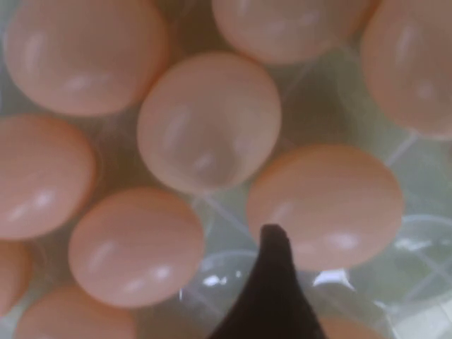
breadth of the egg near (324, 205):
5.4 centimeters.
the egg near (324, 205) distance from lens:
14.3 centimeters.
